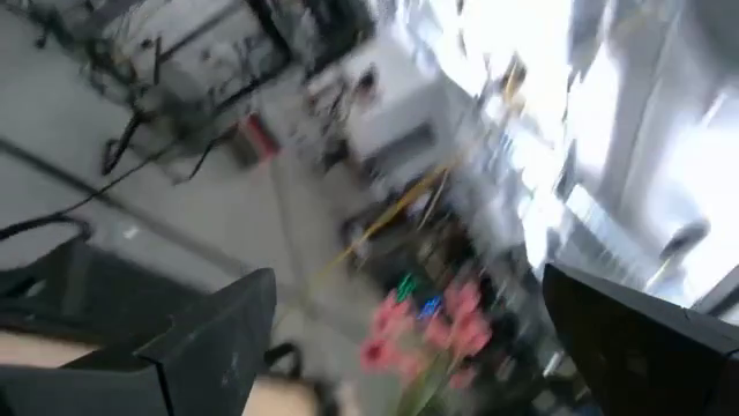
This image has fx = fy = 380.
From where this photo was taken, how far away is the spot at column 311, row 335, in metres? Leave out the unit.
2.709
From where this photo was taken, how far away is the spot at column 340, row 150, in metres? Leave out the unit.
4.359
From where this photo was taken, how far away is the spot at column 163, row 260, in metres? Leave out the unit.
1.745
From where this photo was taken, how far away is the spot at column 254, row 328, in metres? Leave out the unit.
0.090
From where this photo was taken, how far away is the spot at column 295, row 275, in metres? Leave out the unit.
2.956
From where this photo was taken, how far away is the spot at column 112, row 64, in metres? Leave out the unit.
2.094
